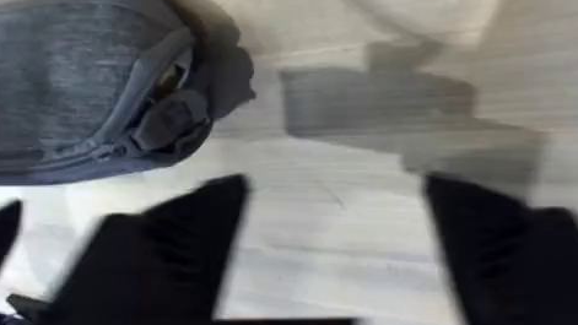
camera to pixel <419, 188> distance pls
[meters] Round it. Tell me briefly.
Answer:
It's 0.22 metres away.
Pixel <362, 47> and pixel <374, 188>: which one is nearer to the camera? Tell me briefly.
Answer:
Pixel <362, 47>.
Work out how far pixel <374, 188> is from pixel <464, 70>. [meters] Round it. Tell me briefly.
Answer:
Straight line: 0.08 metres.
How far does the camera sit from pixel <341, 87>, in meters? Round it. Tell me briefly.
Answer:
0.20 metres, roughly.
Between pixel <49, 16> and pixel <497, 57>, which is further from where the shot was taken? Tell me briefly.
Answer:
That would be pixel <49, 16>.
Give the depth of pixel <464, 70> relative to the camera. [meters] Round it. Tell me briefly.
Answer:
Looks like 0.17 metres.
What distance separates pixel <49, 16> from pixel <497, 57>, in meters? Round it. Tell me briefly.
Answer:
About 0.18 metres, straight-line.
